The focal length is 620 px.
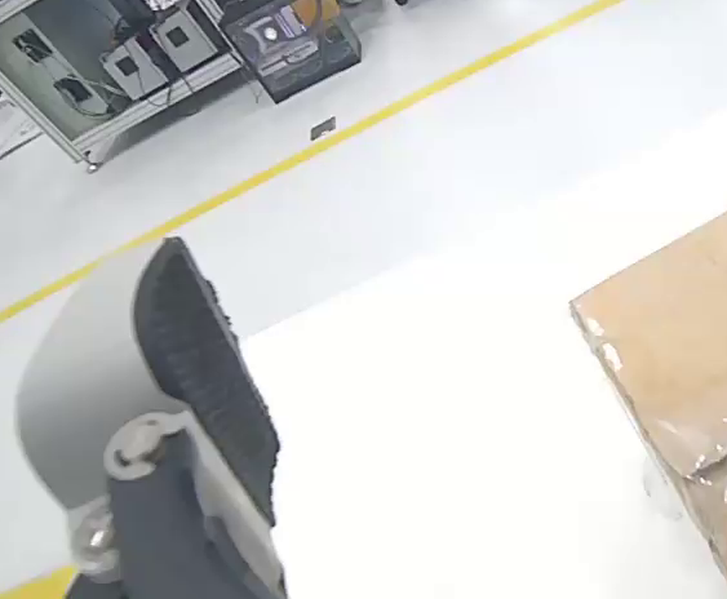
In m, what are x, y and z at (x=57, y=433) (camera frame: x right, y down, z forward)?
(-0.042, 0.018, 0.097)

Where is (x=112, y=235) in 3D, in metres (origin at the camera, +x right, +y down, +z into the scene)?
(-1.006, -0.266, 2.773)

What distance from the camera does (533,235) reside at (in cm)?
59.1

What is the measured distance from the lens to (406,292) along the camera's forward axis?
0.645 m

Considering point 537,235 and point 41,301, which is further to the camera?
point 41,301

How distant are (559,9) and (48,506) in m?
2.268

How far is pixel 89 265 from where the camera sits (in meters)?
2.688

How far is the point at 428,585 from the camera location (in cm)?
43.3

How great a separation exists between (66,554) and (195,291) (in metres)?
1.763

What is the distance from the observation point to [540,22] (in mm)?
2187

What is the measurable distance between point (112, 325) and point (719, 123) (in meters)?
0.612

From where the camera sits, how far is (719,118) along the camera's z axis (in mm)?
546

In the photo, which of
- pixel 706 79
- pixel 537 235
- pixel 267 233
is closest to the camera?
pixel 537 235

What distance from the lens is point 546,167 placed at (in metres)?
1.612

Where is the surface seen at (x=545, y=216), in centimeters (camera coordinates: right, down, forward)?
(18.1, -8.4, 60.0)

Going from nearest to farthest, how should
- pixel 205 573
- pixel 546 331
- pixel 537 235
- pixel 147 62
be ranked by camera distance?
pixel 205 573
pixel 546 331
pixel 537 235
pixel 147 62

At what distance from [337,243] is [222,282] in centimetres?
41.6

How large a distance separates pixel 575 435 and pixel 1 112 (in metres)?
5.658

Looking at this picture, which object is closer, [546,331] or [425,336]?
[546,331]

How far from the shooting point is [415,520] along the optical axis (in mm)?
472

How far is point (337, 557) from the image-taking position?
1.614 feet

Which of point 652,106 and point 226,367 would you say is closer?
point 226,367

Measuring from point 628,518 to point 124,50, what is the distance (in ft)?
11.030
